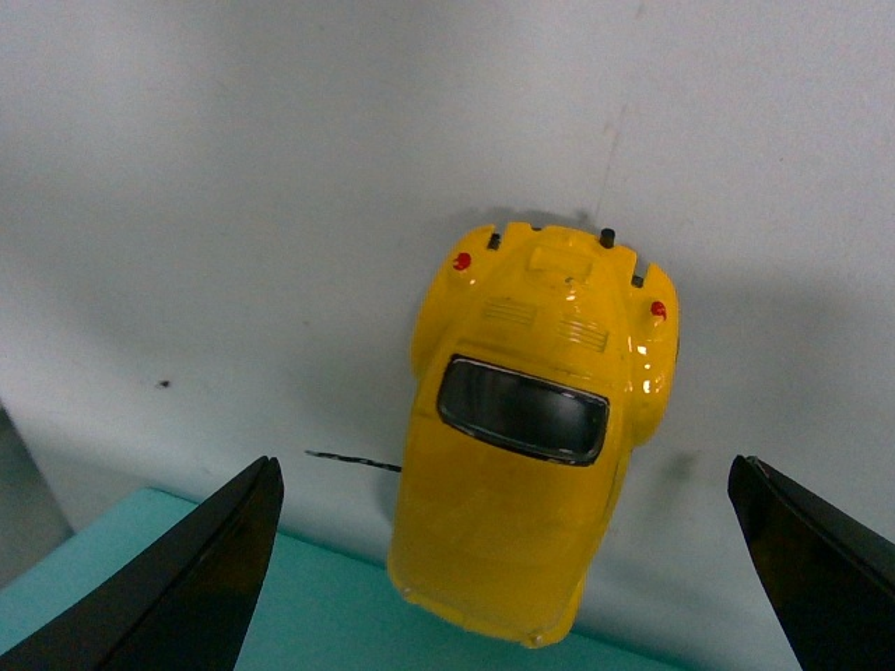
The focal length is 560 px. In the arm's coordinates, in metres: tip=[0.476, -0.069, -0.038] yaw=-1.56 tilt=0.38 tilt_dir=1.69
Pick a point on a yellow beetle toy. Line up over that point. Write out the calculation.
Yellow beetle toy: at (530, 463)
Spot straight below the gripper: (495, 460)
Offset right in the picture: about 0.008 m
Offset up in the picture: about 0.010 m
Picture right, in the arm's axes = (cos(yaw), sin(yaw)) = (cos(-1.56), sin(-1.56)) = (0.011, -1.000)
Picture up, in the arm's axes = (-sin(yaw), cos(yaw)) = (1.000, 0.011)
Move = offset right * picture right + offset up * picture up = 0.008 * (0.011, -1.000) + 0.010 * (1.000, 0.011) = (0.010, -0.008) m
New position = tip + move = (0.476, -0.069) + (0.010, -0.008) = (0.486, -0.077) m
Length of the move = sqrt(0.010^2 + (-0.008)^2) = 0.013 m
Lined up already (within 0.02 m)? 0.013 < 0.02, so yes
